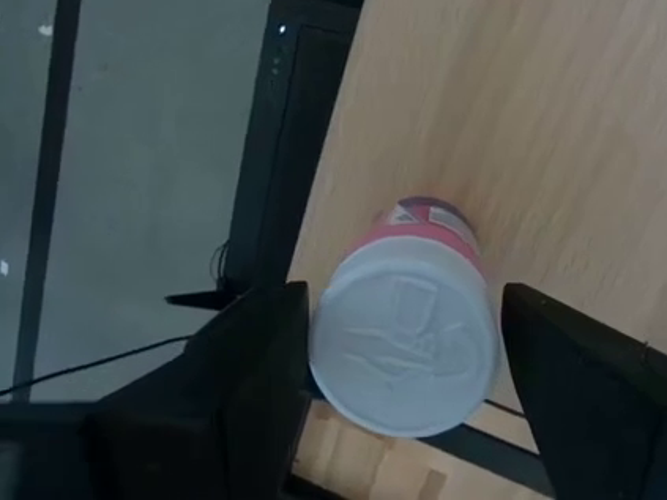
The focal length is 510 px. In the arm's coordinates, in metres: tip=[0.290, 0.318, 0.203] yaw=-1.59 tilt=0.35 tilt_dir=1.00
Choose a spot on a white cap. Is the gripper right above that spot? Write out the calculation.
White cap: at (404, 346)
Where the gripper would land: (416, 309)
Error right in the image ≈ 0.000 m
Error up in the image ≈ -0.003 m
Image right, in the arm's axes = (cos(yaw), sin(yaw)) = (cos(-1.59), sin(-1.59)) = (-0.019, -1.000)
Image up, in the arm's axes = (-sin(yaw), cos(yaw)) = (1.000, -0.019)
Move = error right * image right + error up * image up = 0.000 * (-0.019, -1.000) + (-0.003) * (1.000, -0.019) = (-0.003, 0.000) m
Target = tip + move = (0.290, 0.318) + (-0.003, 0.000) = (0.287, 0.318) m
Length of the move = sqrt((-0.003)^2 + 0.000^2) = 0.003 m
Lined up (within 0.02 m)? 0.003 < 0.02, so yes
